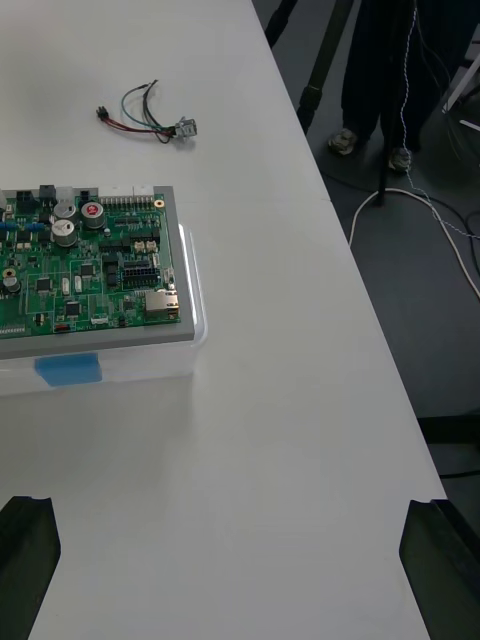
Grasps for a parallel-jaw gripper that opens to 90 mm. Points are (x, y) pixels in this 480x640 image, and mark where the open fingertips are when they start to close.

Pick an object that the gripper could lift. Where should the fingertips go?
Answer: [[131, 305], [192, 303]]

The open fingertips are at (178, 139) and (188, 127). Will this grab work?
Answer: Yes

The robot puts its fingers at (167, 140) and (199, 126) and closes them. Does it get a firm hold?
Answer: Yes

